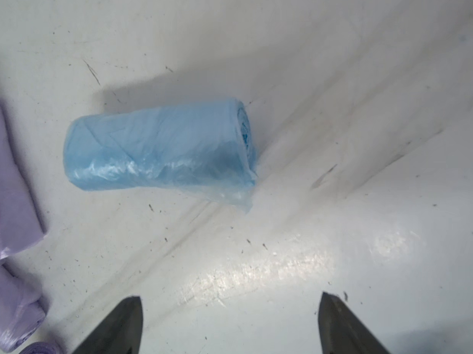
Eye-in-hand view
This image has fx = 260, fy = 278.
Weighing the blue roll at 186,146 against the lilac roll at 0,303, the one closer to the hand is the blue roll.
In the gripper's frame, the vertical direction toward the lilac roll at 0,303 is down.
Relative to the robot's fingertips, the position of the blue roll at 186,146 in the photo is higher.
